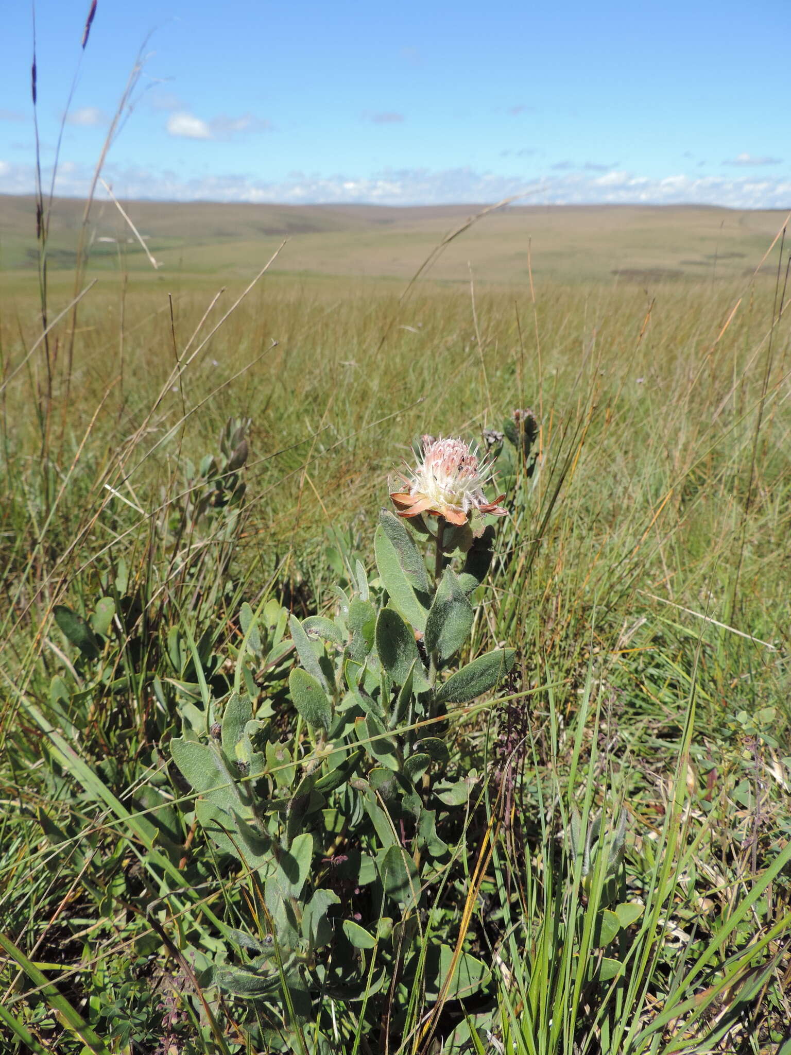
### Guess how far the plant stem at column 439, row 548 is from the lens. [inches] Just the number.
17.8

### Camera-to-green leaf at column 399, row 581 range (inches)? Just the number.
18.5

